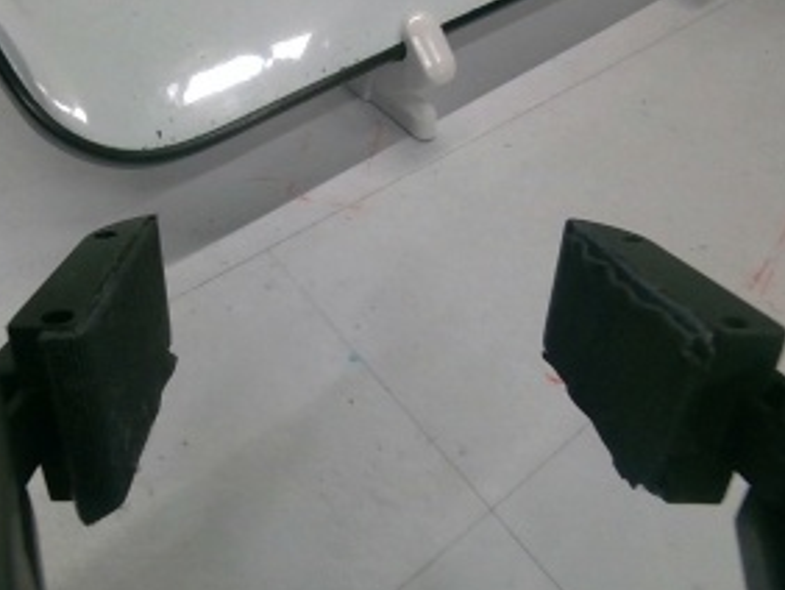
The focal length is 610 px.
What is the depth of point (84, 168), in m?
0.189
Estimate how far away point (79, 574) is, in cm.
12.7
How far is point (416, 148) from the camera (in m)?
0.204
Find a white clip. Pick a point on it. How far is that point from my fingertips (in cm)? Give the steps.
Where the fingertips would meet: at (349, 291), depth ≈ 10.8 cm
White clip: at (393, 87), depth ≈ 19.8 cm
Forward = object depth − fingertip depth = 19.8 − 10.8 = 9.0 cm
Right of the fingertips ≈ 1.8 cm
Down from the fingertips ≈ -7.1 cm
Distance = √(forward² + right² + down²) = √(9.0² + 1.8² + (-7.1)²) = 11.6 cm
